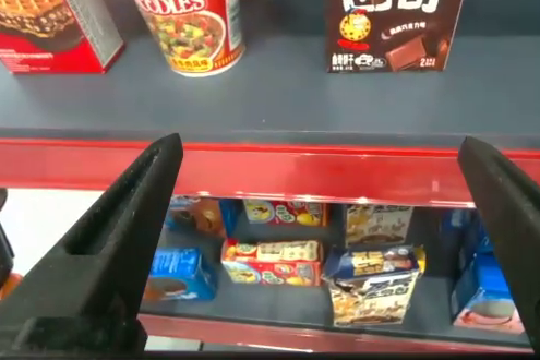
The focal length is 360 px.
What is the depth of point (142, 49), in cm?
30.6
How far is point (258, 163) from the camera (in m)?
0.227
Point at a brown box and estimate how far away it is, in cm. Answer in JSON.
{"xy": [396, 16], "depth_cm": 22.5}
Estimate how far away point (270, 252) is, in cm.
48.1
